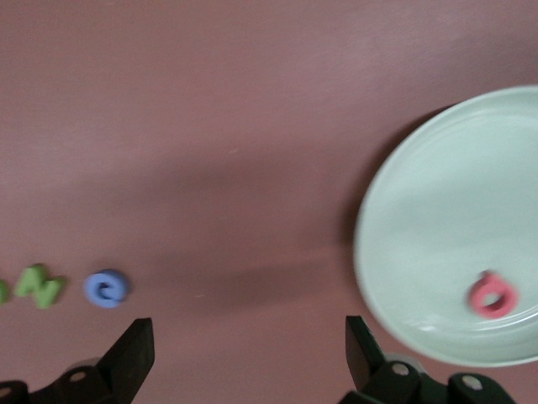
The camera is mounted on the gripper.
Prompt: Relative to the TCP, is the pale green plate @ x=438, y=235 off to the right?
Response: yep

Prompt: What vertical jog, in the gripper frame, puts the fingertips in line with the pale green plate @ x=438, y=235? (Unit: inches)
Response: 1.0 inches up

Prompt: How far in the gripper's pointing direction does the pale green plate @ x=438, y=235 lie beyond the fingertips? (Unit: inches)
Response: 3.2 inches

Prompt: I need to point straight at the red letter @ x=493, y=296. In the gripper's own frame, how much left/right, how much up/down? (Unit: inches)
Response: 7.3 inches to the right, 0.9 inches down

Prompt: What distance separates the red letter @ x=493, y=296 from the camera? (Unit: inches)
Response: 9.9 inches

